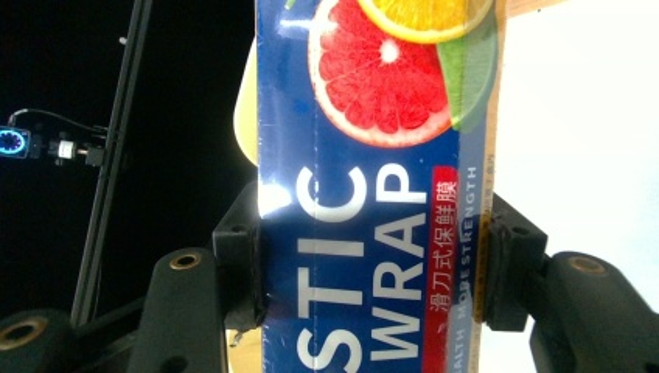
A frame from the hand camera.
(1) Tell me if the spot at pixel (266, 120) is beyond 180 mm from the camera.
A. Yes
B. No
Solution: B.
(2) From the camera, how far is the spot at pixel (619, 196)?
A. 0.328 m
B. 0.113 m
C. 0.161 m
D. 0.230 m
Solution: D.
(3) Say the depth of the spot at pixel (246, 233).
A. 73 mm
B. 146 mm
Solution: A.
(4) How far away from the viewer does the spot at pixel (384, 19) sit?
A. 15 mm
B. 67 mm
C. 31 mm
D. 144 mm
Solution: B.
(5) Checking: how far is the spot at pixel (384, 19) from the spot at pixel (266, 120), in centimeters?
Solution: 3.2 cm
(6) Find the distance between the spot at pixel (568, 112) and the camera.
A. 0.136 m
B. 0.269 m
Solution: B.
